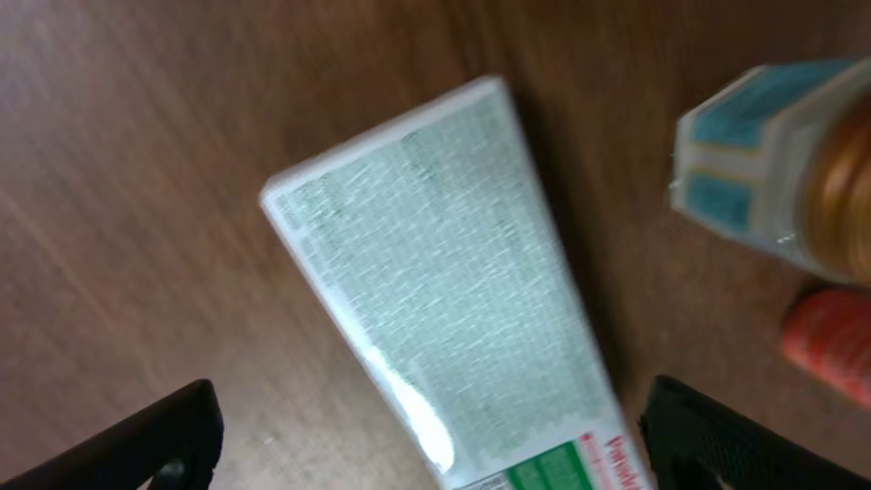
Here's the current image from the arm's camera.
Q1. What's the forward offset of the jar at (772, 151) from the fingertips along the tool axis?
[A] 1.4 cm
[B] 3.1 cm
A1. [A] 1.4 cm

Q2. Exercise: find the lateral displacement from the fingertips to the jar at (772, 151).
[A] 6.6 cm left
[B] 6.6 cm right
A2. [B] 6.6 cm right

